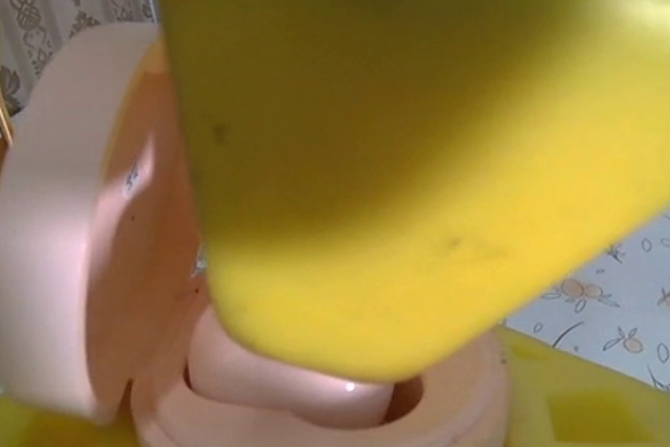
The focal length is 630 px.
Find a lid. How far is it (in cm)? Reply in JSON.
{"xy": [95, 249], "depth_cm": 4.7}
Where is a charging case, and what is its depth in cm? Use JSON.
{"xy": [98, 300], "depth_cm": 5.0}
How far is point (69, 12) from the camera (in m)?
0.690
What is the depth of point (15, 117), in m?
0.619
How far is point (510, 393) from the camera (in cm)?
6.1
